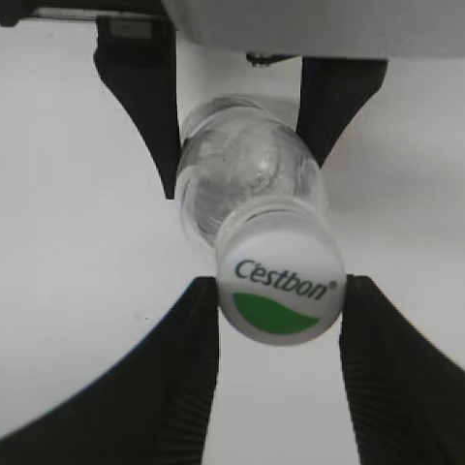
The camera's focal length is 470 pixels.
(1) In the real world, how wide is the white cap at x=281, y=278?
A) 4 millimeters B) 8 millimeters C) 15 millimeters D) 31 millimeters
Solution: D)
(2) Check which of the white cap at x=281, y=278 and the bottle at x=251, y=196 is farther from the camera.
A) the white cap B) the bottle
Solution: B)
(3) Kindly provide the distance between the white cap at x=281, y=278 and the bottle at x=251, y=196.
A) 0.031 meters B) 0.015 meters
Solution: A)
